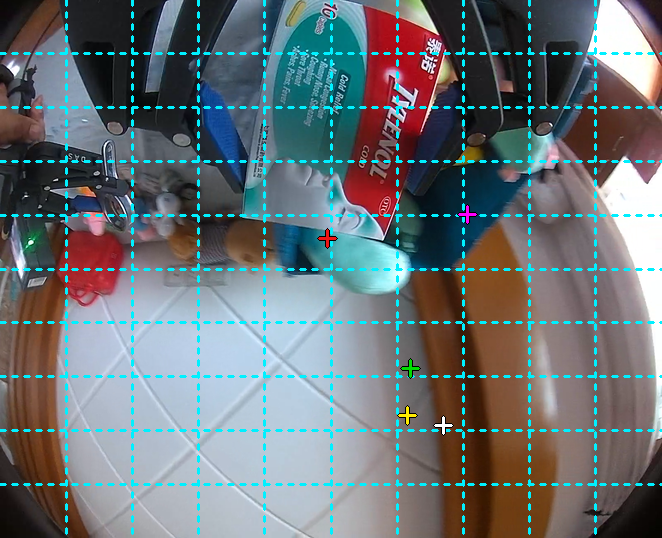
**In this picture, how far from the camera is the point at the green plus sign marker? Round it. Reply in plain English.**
About 71 centimetres from the camera.

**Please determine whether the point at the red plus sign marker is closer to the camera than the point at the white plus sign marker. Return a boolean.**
True

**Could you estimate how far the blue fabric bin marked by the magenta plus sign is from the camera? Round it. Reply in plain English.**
Estimated at 49 centimetres.

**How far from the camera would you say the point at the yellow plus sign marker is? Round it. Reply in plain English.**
Depth: 63 centimetres.

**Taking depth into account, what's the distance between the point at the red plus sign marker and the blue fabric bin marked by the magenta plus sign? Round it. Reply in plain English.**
Estimated: 30 centimetres.

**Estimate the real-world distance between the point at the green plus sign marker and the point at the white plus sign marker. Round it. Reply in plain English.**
Best guess: 22 centimetres.

